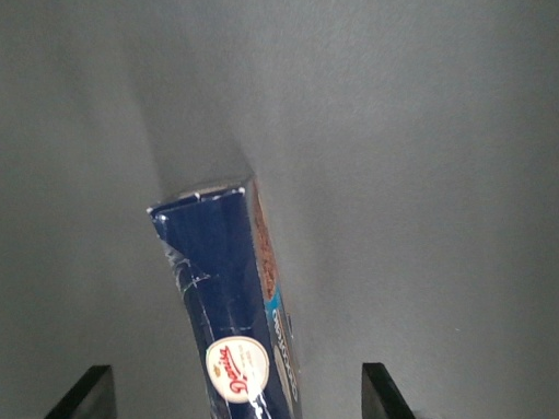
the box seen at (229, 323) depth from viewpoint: 15 centimeters
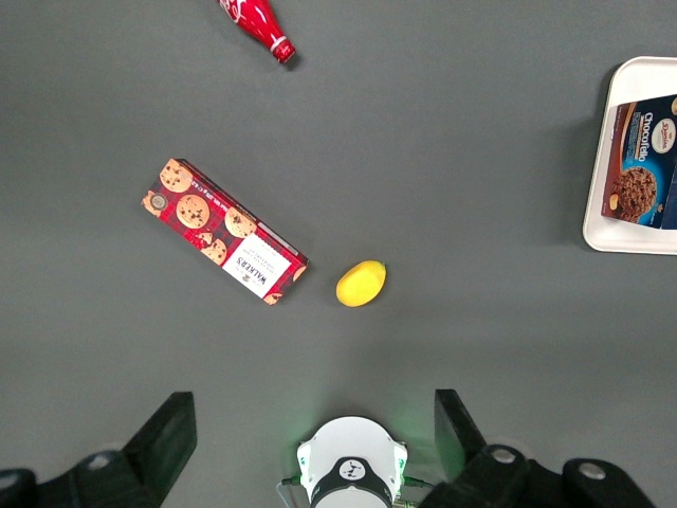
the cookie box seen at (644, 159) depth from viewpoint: 49 centimeters
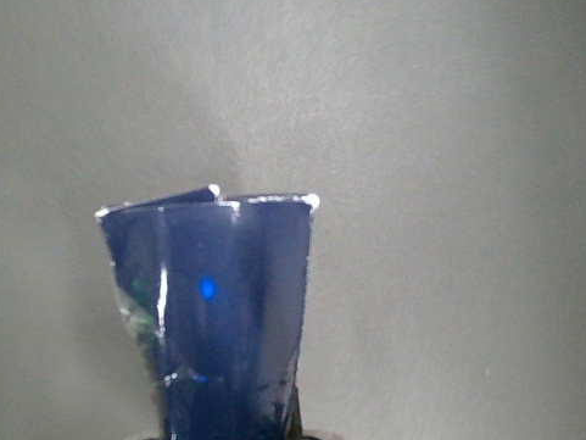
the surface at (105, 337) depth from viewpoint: 19 centimeters
